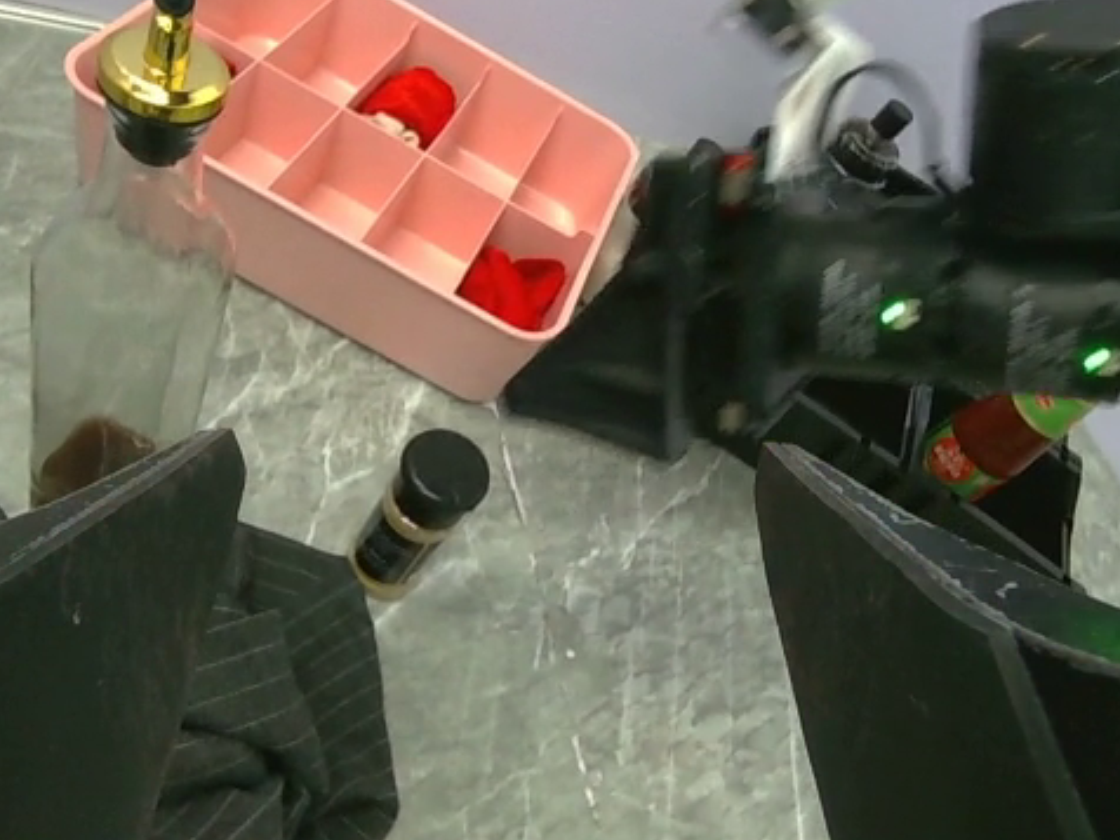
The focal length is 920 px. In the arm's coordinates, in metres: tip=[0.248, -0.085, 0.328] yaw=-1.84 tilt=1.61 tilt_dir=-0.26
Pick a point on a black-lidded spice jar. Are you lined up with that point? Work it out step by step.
Black-lidded spice jar: at (415, 504)
Going straight down, the gripper lands at: (245, 815)
Offset right in the picture ~ 0.044 m
Offset up in the picture ~ 0.129 m
Picture right, in the arm's axes = (cos(yaw), sin(yaw)) = (cos(-1.84), sin(-1.84)) = (-0.266, -0.964)
Picture up, in the arm's axes = (-sin(yaw), cos(yaw)) = (0.964, -0.266)
Move = offset right * picture right + offset up * picture up = 0.044 * (-0.266, -0.964) + 0.129 * (0.964, -0.266) = (0.113, -0.077) m
Goal = tip + move = (0.248, -0.085) + (0.113, -0.077) = (0.361, -0.162) m
Distance to move = sqrt(0.113**2 + (-0.077)**2) = 0.137 m
Lined up (within 0.02 m)? 0.137 >= 0.02, so no
